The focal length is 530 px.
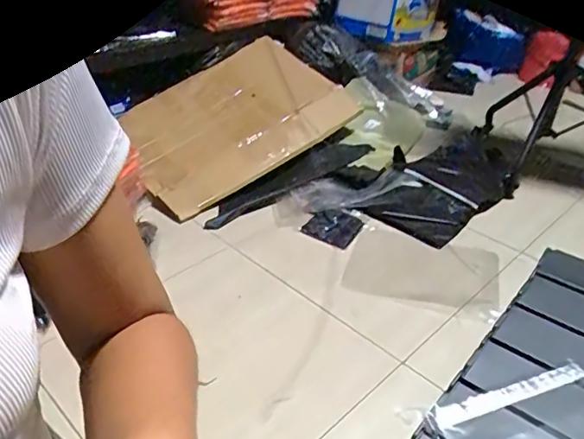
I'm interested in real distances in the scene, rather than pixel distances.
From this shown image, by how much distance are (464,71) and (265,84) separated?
94.7 cm

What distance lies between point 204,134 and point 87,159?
1.356 m

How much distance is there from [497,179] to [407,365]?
889 mm

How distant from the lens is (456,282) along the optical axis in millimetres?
1255

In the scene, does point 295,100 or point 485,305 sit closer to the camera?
point 485,305

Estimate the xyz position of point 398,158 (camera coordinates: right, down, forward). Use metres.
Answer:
(0.313, -0.179, 1.553)

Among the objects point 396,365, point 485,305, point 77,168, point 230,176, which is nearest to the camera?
point 77,168

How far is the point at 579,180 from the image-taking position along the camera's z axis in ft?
6.545

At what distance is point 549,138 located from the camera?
1588 millimetres

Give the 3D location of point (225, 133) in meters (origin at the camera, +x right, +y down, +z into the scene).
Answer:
(-0.198, -0.254, 1.568)

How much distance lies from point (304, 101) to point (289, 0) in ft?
1.610

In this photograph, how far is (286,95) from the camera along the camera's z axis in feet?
5.252

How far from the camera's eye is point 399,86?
1781 millimetres

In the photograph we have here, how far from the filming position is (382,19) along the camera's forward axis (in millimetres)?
1779

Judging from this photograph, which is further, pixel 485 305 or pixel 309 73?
pixel 309 73

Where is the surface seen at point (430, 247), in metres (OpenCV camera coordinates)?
(0.347, 0.070, 1.327)

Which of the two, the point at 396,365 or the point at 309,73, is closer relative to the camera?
the point at 396,365

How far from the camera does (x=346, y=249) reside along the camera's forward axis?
128.0cm

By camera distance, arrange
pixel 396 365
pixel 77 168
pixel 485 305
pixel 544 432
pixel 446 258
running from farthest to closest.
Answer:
pixel 446 258 → pixel 485 305 → pixel 396 365 → pixel 544 432 → pixel 77 168

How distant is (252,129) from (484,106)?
953 millimetres

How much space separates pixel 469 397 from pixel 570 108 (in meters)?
1.503

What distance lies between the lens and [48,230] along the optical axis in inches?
9.54

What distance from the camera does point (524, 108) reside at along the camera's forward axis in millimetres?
1647
